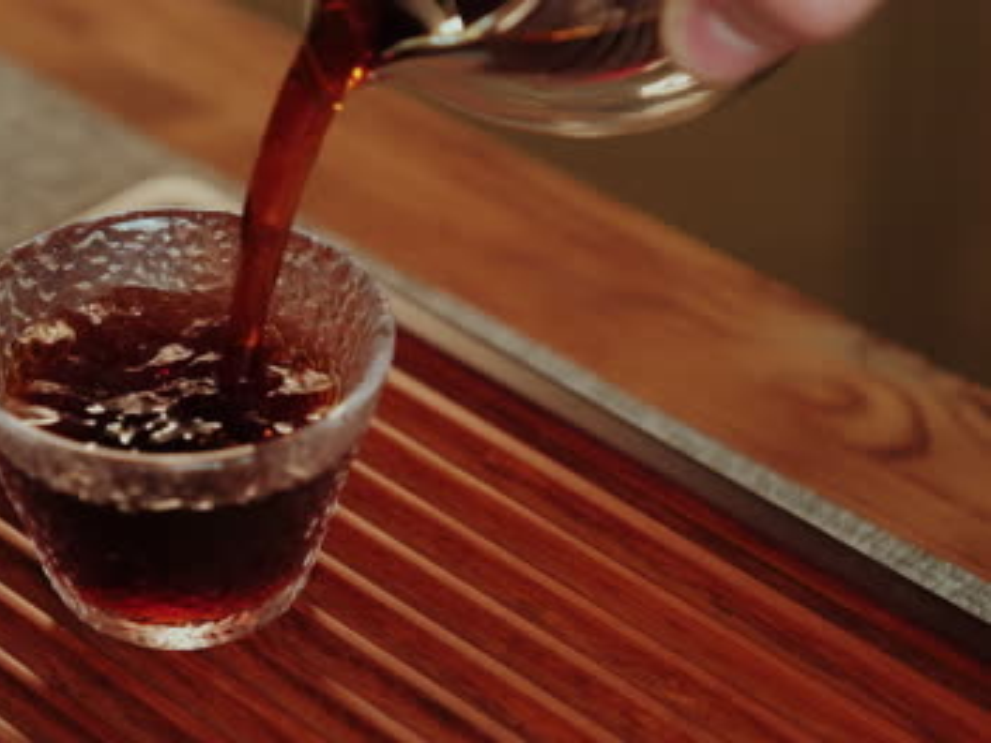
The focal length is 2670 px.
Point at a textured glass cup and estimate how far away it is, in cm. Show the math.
Location: (198, 499)
Edge pixels: (114, 218), (226, 640)
Size in the image = sqrt((226 - 114)^2 + (640 - 218)^2) = 437 px
Physical size ≈ 6.5 cm
Depth = focal length * physical size / size in the image = 2670 * 6.5 / 437 = 39.7 cm
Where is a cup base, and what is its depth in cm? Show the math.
Location: (184, 631)
Edge pixels: (85, 623), (285, 612)
Size in the image = sqrt((285 - 85)^2 + (623 - 612)^2) = 200 px
Physical size ≈ 3.0 cm
Depth = focal length * physical size / size in the image = 2670 * 3.0 / 200 = 40.0 cm
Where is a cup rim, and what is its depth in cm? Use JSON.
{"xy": [173, 457], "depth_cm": 37.9}
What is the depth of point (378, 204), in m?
0.535
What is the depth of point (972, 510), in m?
0.460
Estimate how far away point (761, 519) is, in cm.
42.8
